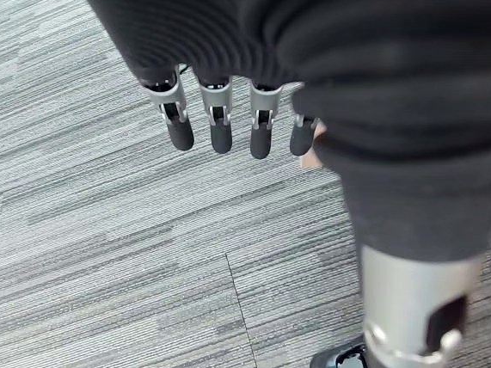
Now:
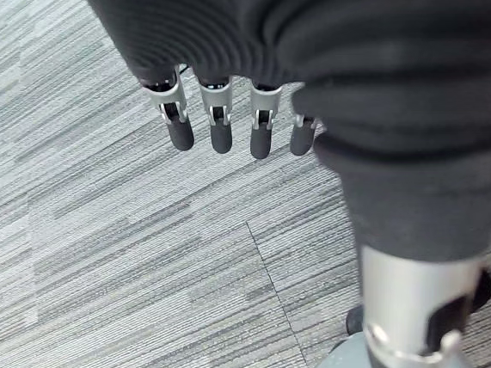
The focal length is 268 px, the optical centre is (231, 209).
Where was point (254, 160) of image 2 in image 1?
[240, 194]
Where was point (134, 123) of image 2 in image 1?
[127, 139]
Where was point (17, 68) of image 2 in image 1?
[14, 64]
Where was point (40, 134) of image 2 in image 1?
[27, 135]
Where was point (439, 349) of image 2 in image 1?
on the gripper
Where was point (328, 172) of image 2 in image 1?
[308, 216]
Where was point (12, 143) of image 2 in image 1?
out of view
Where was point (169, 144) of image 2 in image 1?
[160, 165]
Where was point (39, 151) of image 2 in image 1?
[23, 152]
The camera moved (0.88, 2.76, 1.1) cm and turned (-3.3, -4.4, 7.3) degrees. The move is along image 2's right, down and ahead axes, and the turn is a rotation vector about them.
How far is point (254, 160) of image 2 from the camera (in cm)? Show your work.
Same point in image 1: (240, 194)
Lens distortion: small
Without the rotation = (240, 194) rotated by (3.3, 4.4, -7.3) degrees = (258, 176)
Shift in y = 176 - 160 = 16 px
Pixels from centre = 176 - 209 = -33 px
Depth = (focal length × move down - pixels from centre × move ahead) / shift = (268 × 2.76 - (-33) × 1.1) / 16 = (739.68 - (-36.3)) / 16 = 775.98 / 16 = 48.5 cm
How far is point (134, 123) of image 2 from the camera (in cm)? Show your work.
Same point in image 1: (127, 139)
Lens distortion: small
Without the rotation = (127, 139) rotated by (3.3, 4.4, -7.3) degrees = (140, 137)
Shift in y = 137 - 123 = 14 px
Pixels from centre = 137 - 209 = -72 px
Depth = (focal length × move down - pixels from centre × move ahead) / shift = (268 × 2.76 - (-72) × 1.1) / 14 = (739.68 - (-79.2)) / 14 = 818.88 / 14 = 58.5 cm
